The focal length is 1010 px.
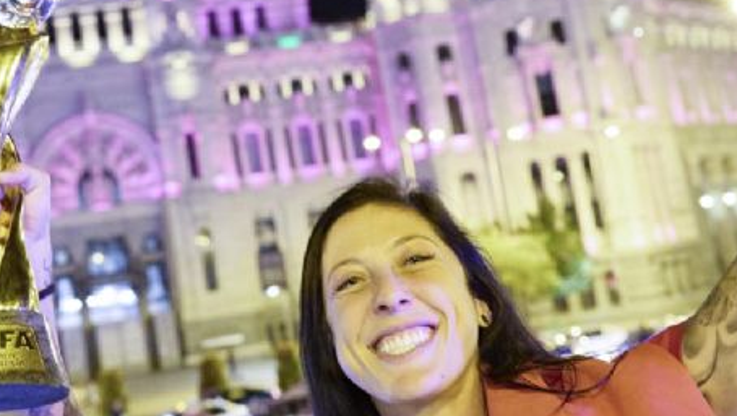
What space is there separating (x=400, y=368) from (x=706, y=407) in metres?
0.64

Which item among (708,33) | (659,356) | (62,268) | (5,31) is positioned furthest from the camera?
(708,33)

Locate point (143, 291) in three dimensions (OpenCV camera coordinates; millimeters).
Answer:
(-11960, 4440, 53476)

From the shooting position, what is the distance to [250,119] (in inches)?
2233

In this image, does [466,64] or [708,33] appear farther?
[708,33]

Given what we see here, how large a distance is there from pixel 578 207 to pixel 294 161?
627 inches

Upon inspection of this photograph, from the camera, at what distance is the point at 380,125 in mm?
57478

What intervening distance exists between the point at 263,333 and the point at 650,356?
51235 mm

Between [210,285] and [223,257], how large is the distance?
63.8 inches

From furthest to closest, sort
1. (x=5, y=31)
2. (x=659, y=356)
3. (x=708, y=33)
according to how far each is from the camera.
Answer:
1. (x=708, y=33)
2. (x=5, y=31)
3. (x=659, y=356)

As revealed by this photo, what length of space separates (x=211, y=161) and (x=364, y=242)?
53.1 meters

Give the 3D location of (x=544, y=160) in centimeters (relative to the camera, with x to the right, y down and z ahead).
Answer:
(903, -246, 5236)

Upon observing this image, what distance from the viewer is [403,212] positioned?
258cm

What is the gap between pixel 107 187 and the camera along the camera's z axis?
55146mm

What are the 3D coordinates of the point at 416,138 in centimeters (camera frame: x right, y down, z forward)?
(250, -363, 5341)

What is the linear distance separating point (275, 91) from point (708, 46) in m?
28.0

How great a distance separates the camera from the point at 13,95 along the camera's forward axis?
2.64 m

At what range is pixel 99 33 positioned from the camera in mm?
56203

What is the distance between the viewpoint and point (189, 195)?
2130 inches

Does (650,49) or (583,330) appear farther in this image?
(650,49)

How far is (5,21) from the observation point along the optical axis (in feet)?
8.85

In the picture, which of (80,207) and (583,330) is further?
(80,207)

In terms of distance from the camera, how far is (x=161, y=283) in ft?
178
